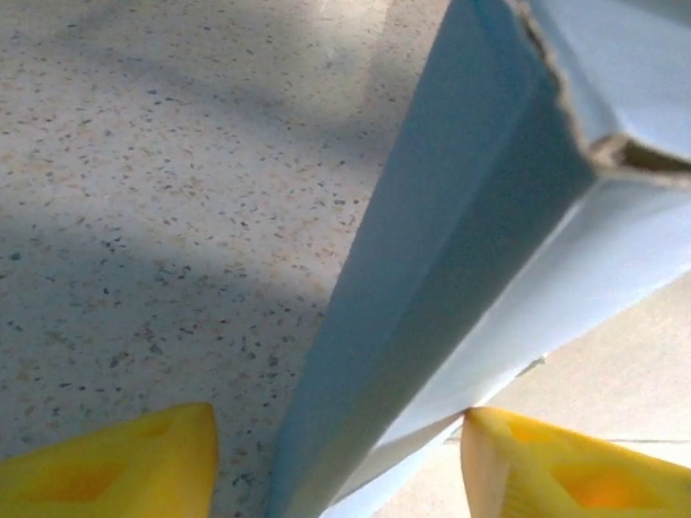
The spot at pixel (140, 36) vs the spot at pixel (212, 186): is the first one nearer the camera? -> No
Need the farther of the spot at pixel (516, 447) and the spot at pixel (108, 13) from the camera. Reply in plain English. -> Of the spot at pixel (516, 447) and the spot at pixel (108, 13), the one farther from the camera is the spot at pixel (108, 13).
Could you work out the distance between the spot at pixel (516, 447) and the spot at pixel (140, 36)? Reply in plain English. -> The spot at pixel (516, 447) and the spot at pixel (140, 36) are 27.8cm apart.
